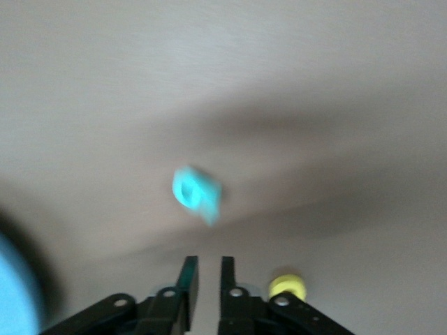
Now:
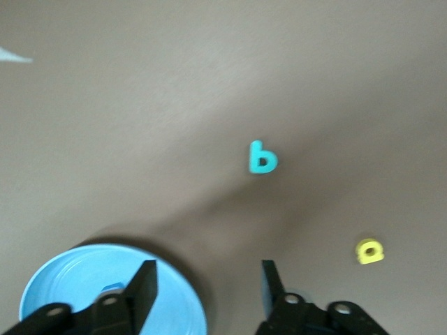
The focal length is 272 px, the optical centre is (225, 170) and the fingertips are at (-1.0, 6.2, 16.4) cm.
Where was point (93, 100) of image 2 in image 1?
out of view
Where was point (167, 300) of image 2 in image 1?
out of view
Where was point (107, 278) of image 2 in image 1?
out of view
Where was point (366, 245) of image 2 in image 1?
[283, 285]
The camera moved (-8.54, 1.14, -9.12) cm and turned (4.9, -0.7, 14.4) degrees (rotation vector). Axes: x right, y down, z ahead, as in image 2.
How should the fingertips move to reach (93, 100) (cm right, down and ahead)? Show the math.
In image 1: out of view, so can't triangulate
Estimated depth ~ 25.8 cm
Right of the camera ~ -12.6 cm
Down from the camera ~ -6.8 cm
From the fingertips = (right, down, depth) - fingertips = (-12.6, -6.8, 25.8) - (-1.0, 6.2, 16.4) = (-11.6, -13.0, 9.4) cm
Would closing now pinch that exact spot? no
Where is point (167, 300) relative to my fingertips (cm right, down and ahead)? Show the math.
In image 1: out of view, so can't triangulate
Estimated depth ~ 29.5 cm
Right of the camera = (x - centre x) * depth / focal length = (167 - 225) * 29.5 / 272 = -6.3 cm
Down from the camera = (y - centre y) * depth / focal length = (300 - 170) * 29.5 / 272 = 14.1 cm
From the fingertips = (right, down, depth) - fingertips = (-6.3, 14.1, 29.5) - (-1.0, 6.2, 16.4) = (-5.3, 7.9, 13.1) cm
Would closing now pinch that exact spot? no
